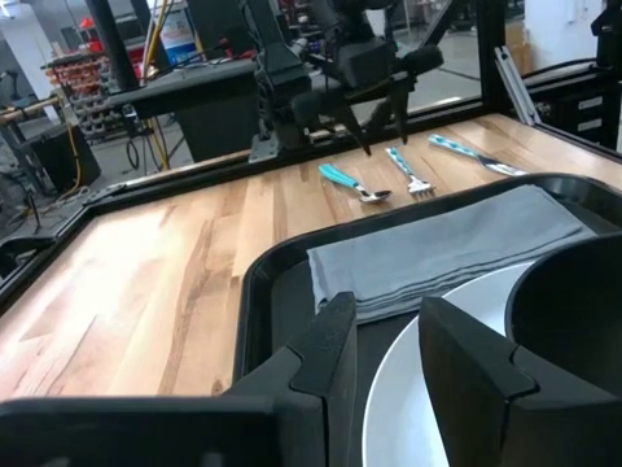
**Question:** What's the camera's distance to the surface at (496, 73)? Round it. Reply in plain English.
**Answer:** I'd estimate 0.67 m.

**Question:** What's the camera's distance to the surface at (353, 188)? Round it. Reply in plain English.
**Answer:** I'd estimate 0.55 m.

**Question:** What's the camera's distance to the surface at (29, 49)? Round it. Reply in plain English.
**Answer:** I'd estimate 3.91 m.

**Question:** What's the camera's distance to the surface at (296, 84)? Round it. Reply in plain English.
**Answer:** I'd estimate 0.67 m.

**Question:** What's the camera's distance to the surface at (113, 175)? Round it. Reply in plain English.
**Answer:** I'd estimate 3.47 m.

**Question:** What's the camera's distance to the surface at (309, 254)? Round it. Reply in plain English.
**Answer:** I'd estimate 0.42 m.

